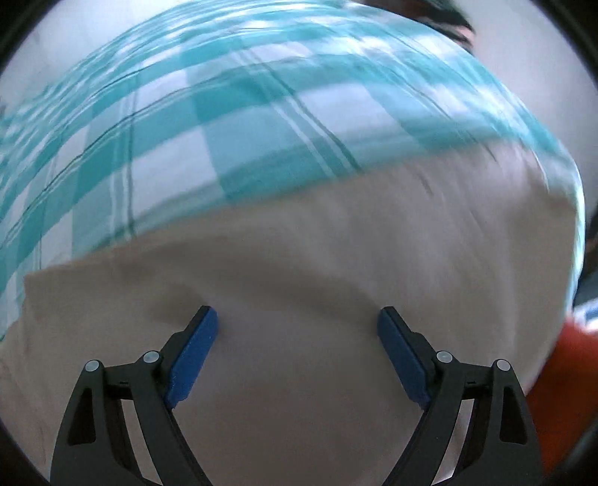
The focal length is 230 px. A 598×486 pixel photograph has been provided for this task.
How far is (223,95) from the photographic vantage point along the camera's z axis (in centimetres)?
19.2

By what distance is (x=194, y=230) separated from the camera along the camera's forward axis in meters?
0.13

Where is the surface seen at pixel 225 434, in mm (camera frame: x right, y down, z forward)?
(-37, 95, 85)

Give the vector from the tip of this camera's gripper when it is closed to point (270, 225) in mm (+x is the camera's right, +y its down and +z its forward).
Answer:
(-16, -48, 3)

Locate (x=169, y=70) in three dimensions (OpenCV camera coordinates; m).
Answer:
(-0.188, -0.259, 0.223)

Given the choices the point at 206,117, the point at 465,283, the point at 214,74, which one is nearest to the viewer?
the point at 465,283

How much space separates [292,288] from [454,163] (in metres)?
0.17

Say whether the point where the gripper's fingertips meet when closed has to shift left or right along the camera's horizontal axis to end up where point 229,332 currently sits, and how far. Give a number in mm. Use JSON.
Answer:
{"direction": "left", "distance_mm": 34}

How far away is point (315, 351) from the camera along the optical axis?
0.346ft

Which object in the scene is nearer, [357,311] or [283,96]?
[357,311]

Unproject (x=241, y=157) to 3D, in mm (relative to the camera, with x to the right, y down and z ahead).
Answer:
(-42, -67, 160)

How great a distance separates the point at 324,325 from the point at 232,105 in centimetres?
20.5

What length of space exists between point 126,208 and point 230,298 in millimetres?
113

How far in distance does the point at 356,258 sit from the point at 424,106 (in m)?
0.20

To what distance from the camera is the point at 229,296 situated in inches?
4.51

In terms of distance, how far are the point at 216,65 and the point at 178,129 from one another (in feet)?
0.44

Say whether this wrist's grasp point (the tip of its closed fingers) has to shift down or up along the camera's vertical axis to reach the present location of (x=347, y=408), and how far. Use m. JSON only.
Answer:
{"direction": "down", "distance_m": 0.047}

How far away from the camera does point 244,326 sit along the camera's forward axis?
109 millimetres

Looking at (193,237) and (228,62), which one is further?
(228,62)

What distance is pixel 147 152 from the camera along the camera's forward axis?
0.17 m

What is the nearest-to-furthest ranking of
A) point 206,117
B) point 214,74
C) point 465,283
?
1. point 465,283
2. point 206,117
3. point 214,74

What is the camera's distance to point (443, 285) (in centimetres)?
12.3

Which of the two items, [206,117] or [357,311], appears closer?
[357,311]

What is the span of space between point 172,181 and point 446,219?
203 mm

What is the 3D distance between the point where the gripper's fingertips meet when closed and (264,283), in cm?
2.7

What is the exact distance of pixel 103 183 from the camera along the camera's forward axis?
6.12 inches

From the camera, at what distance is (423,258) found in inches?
5.08
